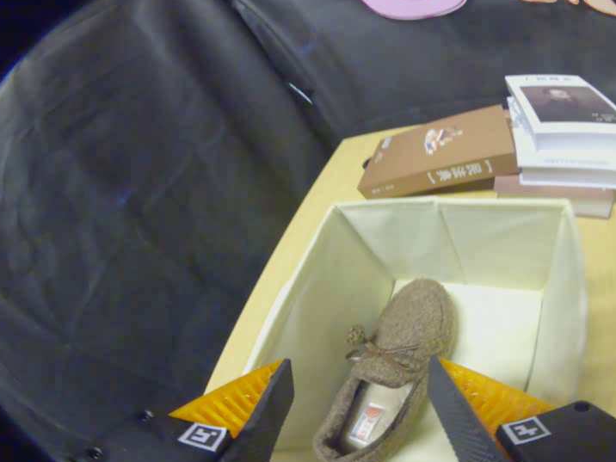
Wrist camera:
Where in the image do you see an open box, and how far from the camera (in cm)? Answer: (565, 298), 11.9 cm
Which one is closer to the lens, pixel (413, 124) or pixel (465, 345), in this image? Answer: pixel (465, 345)
Kindly provide the distance between pixel (142, 237) and pixel (495, 330). Answer: 65.1 cm
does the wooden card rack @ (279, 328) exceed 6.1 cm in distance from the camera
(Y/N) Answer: not in view
